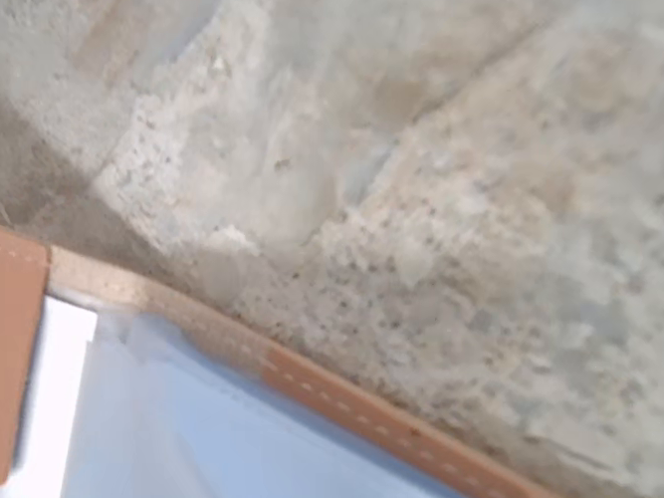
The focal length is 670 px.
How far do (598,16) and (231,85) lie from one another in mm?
48

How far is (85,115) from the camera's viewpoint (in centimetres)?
12.1

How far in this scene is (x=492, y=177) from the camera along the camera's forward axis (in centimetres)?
8.2

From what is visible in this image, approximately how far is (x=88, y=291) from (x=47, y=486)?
0.037 meters

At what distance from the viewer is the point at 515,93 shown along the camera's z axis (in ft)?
0.268

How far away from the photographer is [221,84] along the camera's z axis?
104 mm

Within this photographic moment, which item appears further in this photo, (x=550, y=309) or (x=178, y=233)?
(x=178, y=233)

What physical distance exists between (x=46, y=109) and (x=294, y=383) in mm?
74

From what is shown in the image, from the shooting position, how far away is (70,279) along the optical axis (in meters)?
0.113

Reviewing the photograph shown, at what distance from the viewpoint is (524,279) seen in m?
0.079

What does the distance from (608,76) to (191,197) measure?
0.058 m

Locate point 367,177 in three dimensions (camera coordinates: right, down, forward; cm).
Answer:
(0.4, -0.7, 9.0)

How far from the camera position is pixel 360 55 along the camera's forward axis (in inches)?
3.64

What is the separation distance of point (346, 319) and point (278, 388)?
1.3 centimetres

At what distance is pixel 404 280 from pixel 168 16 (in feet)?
0.185

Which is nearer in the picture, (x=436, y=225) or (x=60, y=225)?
(x=436, y=225)

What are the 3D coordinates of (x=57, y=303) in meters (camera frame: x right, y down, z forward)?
(-0.049, 0.009, 0.114)

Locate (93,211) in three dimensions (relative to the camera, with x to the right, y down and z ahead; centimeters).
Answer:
(-4.3, -0.6, 11.9)

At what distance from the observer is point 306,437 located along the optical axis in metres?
0.082

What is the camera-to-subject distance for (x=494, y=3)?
8.4 cm
